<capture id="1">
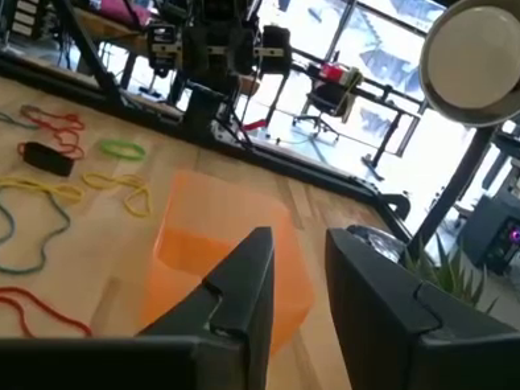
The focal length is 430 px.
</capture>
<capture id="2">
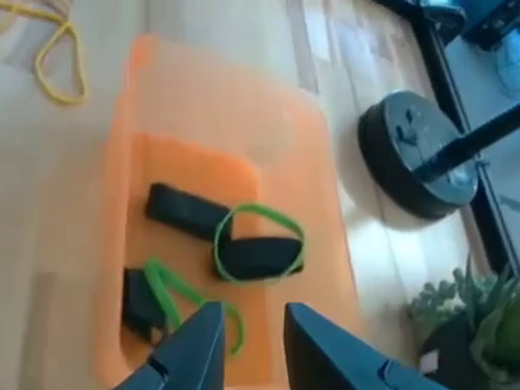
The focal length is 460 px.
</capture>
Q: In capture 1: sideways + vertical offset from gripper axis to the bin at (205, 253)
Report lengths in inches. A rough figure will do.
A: The move is 3in left and 7in down.
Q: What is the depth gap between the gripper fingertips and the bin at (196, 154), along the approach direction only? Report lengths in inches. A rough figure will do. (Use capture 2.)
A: Around 9in to go.
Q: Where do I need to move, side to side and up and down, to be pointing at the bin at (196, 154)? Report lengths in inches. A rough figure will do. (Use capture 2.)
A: Roughly 1in left and 0in up.
